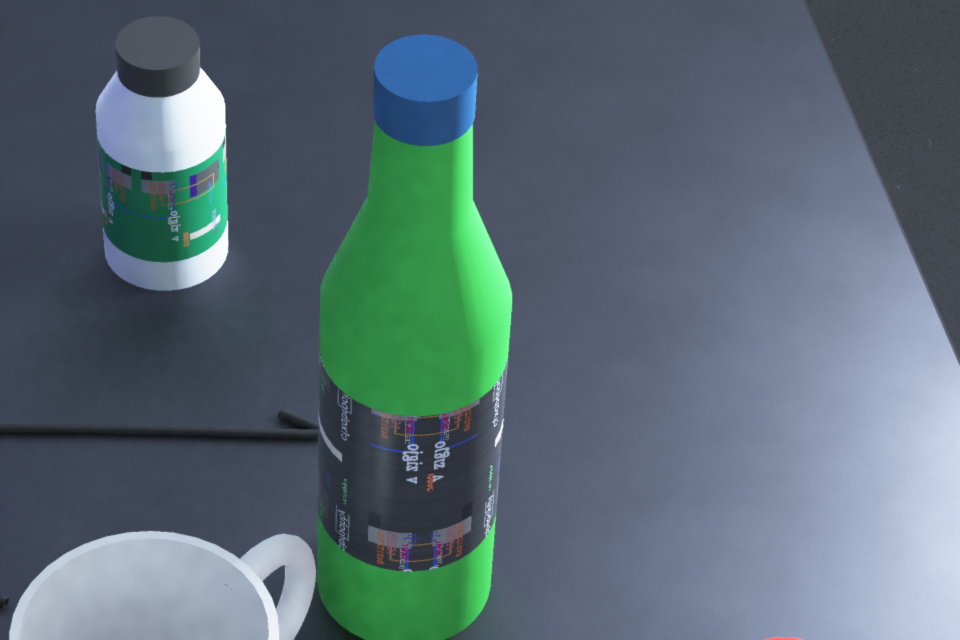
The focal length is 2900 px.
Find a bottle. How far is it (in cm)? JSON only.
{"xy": [162, 159], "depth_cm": 105.0}
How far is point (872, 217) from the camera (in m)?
1.144
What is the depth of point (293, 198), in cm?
113.6
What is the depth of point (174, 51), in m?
1.038
